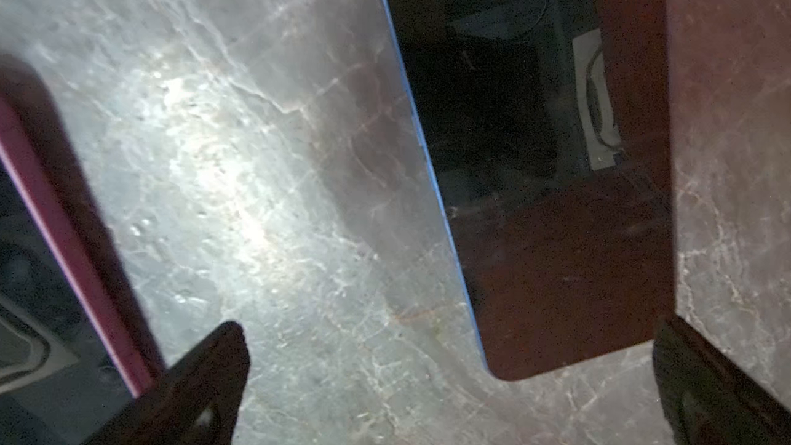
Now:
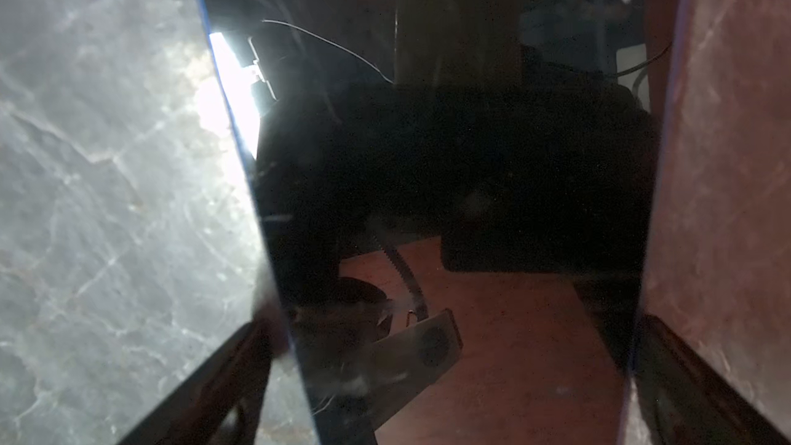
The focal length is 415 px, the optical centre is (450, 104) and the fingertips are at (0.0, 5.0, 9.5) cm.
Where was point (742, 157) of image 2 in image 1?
[711, 58]
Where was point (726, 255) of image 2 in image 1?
[708, 128]
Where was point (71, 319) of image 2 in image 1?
[256, 241]
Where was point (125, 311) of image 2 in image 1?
[298, 231]
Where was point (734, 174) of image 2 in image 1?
[707, 70]
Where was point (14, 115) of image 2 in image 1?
[232, 85]
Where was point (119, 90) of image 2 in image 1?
[309, 59]
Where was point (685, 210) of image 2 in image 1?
[679, 99]
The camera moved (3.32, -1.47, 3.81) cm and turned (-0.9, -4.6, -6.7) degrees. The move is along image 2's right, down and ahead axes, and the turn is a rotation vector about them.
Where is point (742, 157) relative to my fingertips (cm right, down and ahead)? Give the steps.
Same point in image 1: (711, 58)
Lens distortion: small, but non-square pixels can throw off triangulation
Depth: about 8.1 cm
Right of the camera = (x - centre x) * depth / focal length = (742 - 450) * 8.1 / 415 = 5.7 cm
Down from the camera = (y - centre y) * depth / focal length = (157 - 104) * 8.1 / 415 = 1.0 cm
Offset = (right, down, depth) - fingertips = (5.7, 1.0, 8.1) - (0.0, 5.0, 9.5) = (5.7, -4.0, -1.4) cm
Between the fingers? no
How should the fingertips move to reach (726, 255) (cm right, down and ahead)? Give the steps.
Same point in image 1: (708, 128)
Lens distortion: small, but non-square pixels can throw off triangulation
Depth: about 8.9 cm
Right of the camera: about 5.9 cm
Down from the camera: about 3.0 cm
Offset = (right, down, depth) - fingertips = (5.9, 3.0, 8.9) - (0.0, 5.0, 9.5) = (5.9, -2.0, -0.6) cm
Between the fingers? no
